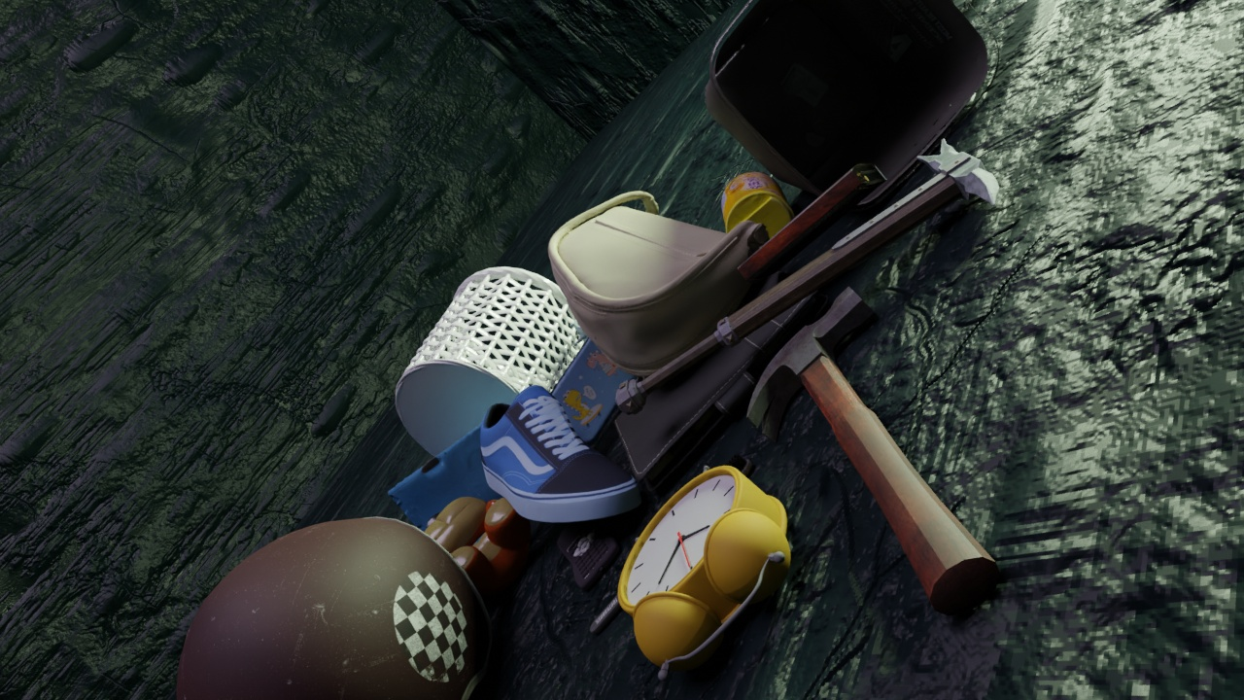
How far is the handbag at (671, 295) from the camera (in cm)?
85.3
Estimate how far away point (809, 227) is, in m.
0.71
